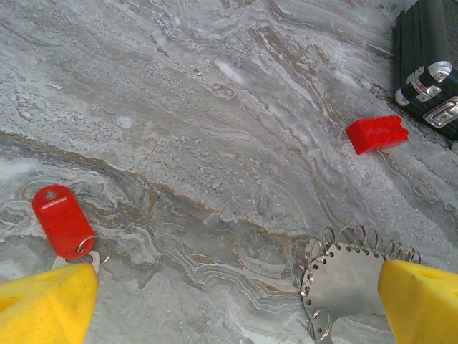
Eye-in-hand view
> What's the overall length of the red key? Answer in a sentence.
At its longest, the red key measures roughly 4.8 cm.
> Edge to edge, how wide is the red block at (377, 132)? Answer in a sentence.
The breadth of the red block at (377, 132) is about 3.4 cm.
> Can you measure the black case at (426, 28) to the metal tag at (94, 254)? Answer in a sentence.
The black case at (426, 28) and the metal tag at (94, 254) sit about 43.7 cm from each other.
